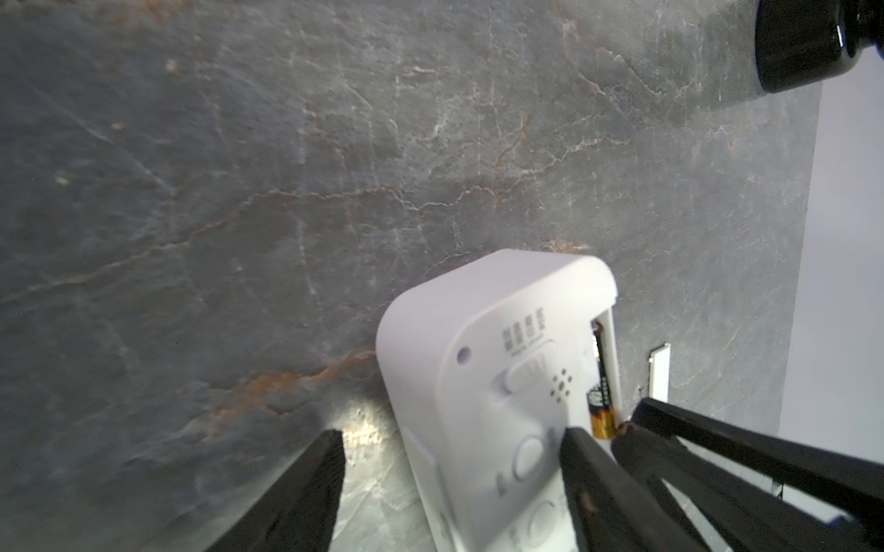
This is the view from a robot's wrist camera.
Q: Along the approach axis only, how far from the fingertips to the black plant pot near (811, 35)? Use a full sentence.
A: For the fingertips to be even with the black plant pot near (811, 35), the arm must advance 9.9 in.
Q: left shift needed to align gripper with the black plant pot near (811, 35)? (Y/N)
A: N
